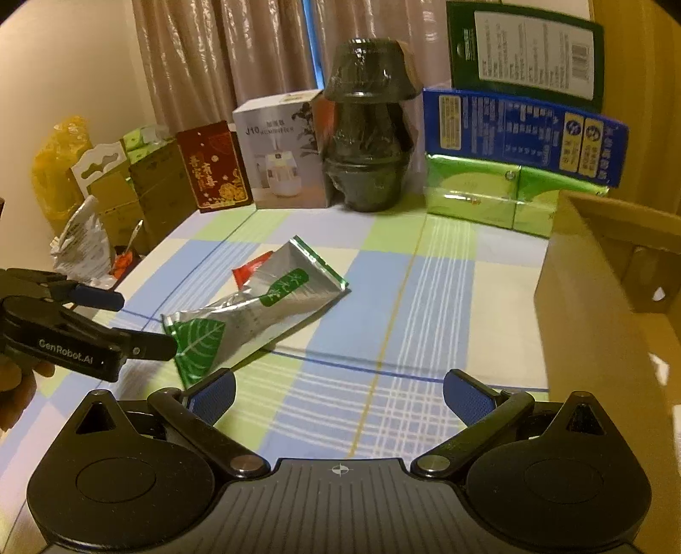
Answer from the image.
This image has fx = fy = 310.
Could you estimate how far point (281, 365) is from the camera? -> 0.283 meters
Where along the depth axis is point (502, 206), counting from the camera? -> 0.380 meters
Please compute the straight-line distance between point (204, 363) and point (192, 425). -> 0.222 meters
